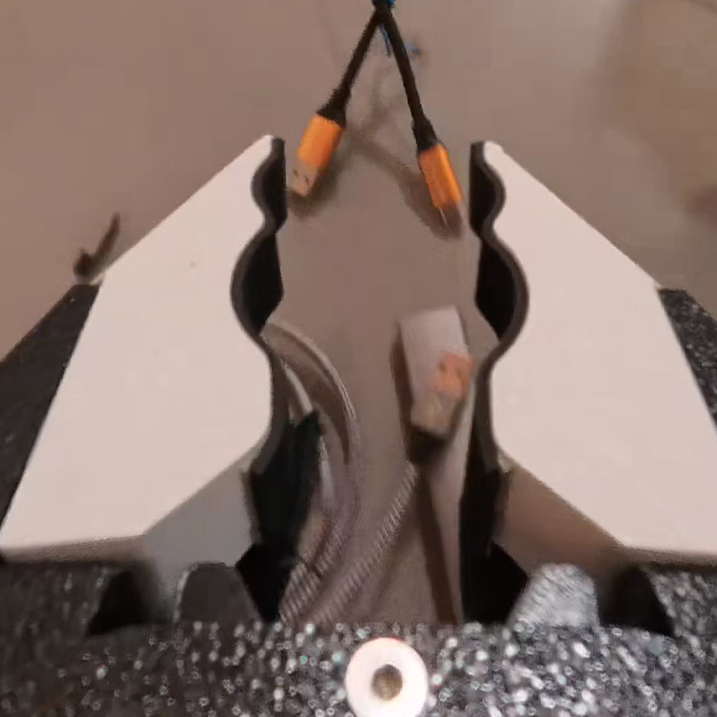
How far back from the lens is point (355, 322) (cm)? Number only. 23.8
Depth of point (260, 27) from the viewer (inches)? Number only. 10.6
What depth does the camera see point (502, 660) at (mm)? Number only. 57
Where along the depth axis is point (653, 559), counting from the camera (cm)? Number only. 6.7
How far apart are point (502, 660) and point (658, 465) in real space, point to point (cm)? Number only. 2.8
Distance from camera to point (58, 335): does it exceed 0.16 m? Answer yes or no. no
